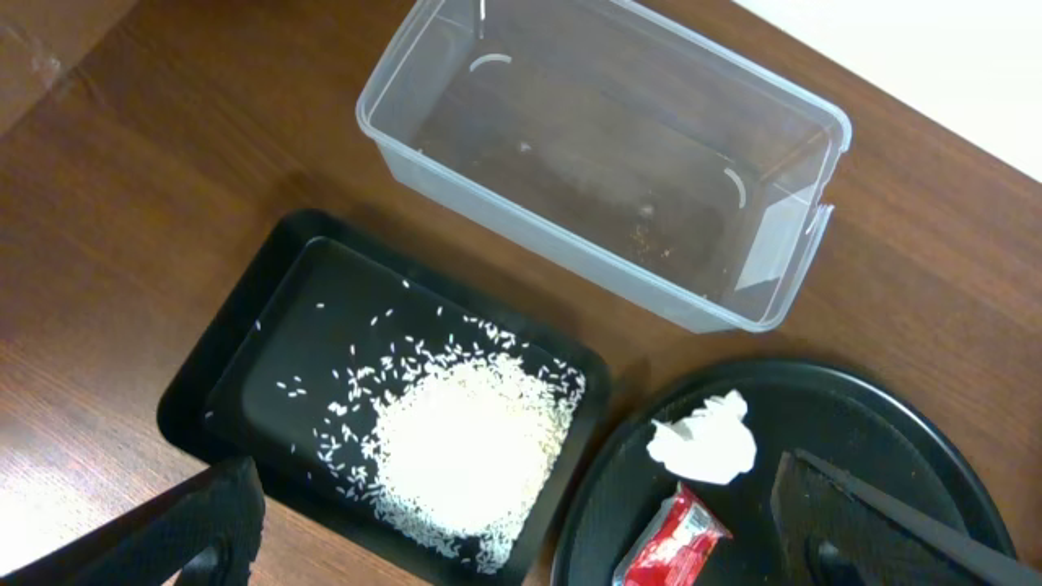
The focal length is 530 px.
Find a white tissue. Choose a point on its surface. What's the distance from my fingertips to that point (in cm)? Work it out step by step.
Where the fingertips would meet: pixel (518, 481), depth ≈ 9.5 cm
White tissue: pixel (704, 446), depth ≈ 38.0 cm
Ahead = object depth − fingertip depth = 38.0 − 9.5 = 28.5 cm
Right of the fingertips ≈ 13.1 cm
Down from the fingertips ≈ 7.6 cm
Distance = √(ahead² + right² + down²) = √(28.5² + 13.1² + 7.6²) = 32.3 cm
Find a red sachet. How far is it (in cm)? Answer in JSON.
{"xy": [668, 555], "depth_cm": 38.3}
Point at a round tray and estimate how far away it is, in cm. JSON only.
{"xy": [823, 412], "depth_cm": 43.2}
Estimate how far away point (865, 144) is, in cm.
49.8
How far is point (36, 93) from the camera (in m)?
0.42
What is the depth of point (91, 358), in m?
0.39
